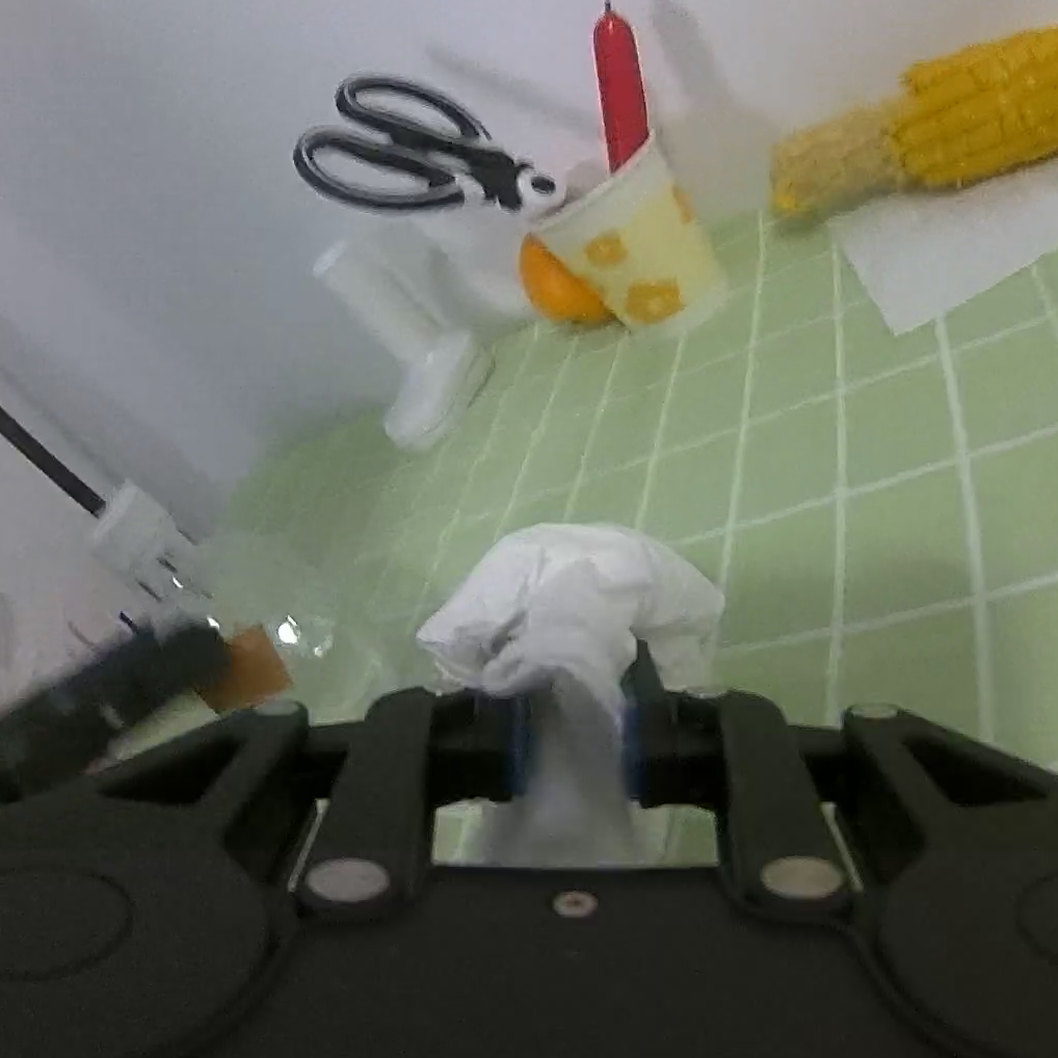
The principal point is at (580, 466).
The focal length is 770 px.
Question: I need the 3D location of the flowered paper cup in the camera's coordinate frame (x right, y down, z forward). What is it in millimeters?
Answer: (22, -93, 306)

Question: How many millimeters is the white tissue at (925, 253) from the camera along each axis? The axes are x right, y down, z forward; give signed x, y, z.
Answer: (128, -80, 262)

